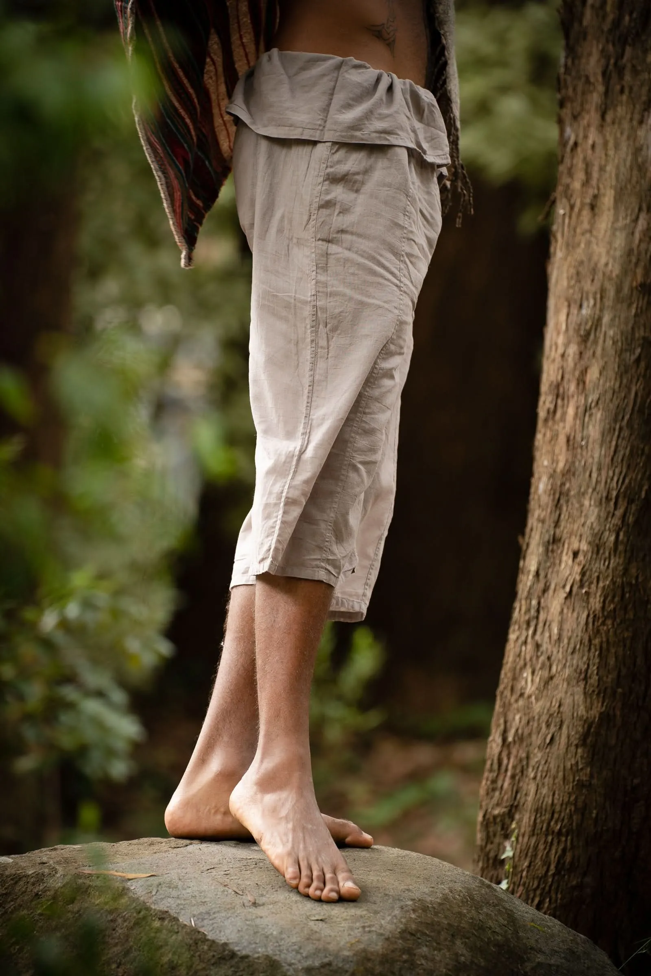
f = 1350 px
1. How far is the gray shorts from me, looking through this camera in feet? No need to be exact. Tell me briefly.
Looks like 6 feet.
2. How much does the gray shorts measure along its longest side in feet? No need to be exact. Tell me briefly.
2 feet, roughly.
